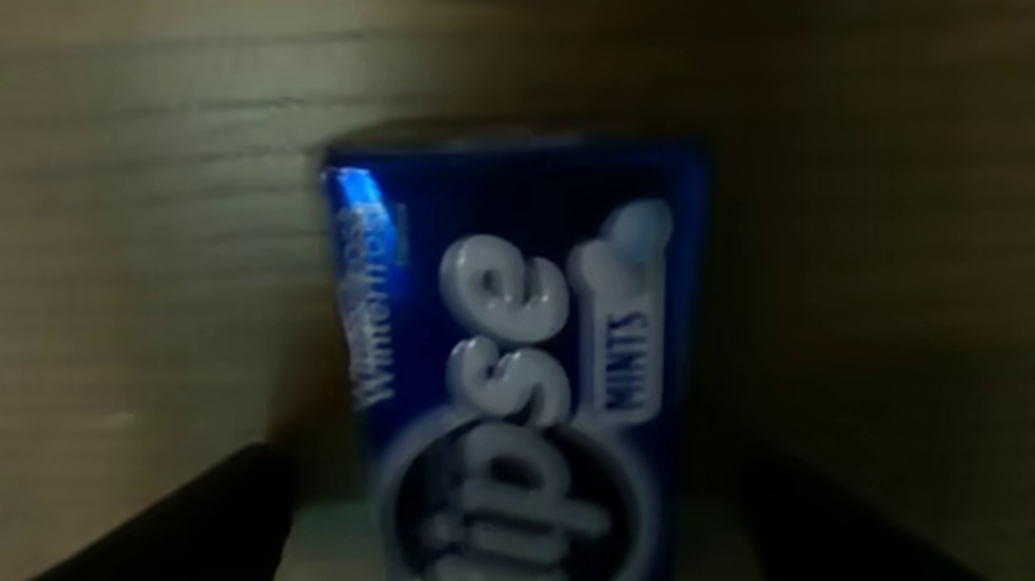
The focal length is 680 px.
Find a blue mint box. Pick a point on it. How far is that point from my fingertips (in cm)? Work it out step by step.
Where the fingertips would meet: pixel (528, 451), depth: about 9.9 cm
Blue mint box: pixel (520, 380), depth: about 6.7 cm
Ahead = object depth - fingertip depth = 6.7 - 9.9 = -3.2 cm
Right of the fingertips: about -0.1 cm
Down from the fingertips: about -1.7 cm
Total distance = sqrt(ahead^2 + right^2 + down^2) = sqrt((-3.2)^2 + (-0.1)^2 + (-1.7)^2) = 3.6 cm
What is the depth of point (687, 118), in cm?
8.3
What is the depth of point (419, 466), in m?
0.070
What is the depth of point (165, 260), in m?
0.087
